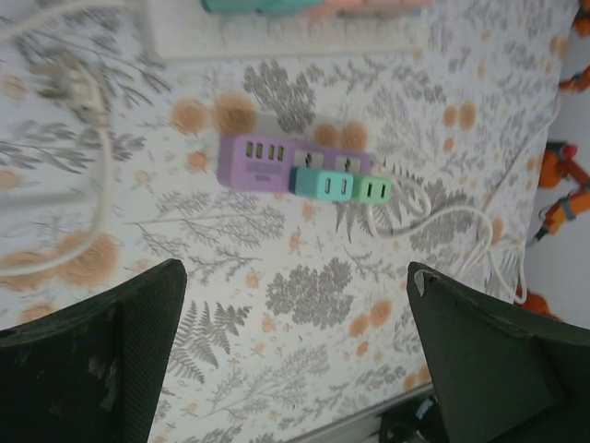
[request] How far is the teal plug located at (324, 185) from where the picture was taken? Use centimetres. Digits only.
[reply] 30.5
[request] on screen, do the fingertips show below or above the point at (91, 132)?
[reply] below
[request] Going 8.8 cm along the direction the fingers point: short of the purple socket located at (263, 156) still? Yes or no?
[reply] yes
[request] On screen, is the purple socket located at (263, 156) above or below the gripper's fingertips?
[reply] above
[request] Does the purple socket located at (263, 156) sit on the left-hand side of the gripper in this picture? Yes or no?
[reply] yes
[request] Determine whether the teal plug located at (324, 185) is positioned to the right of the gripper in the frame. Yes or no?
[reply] yes
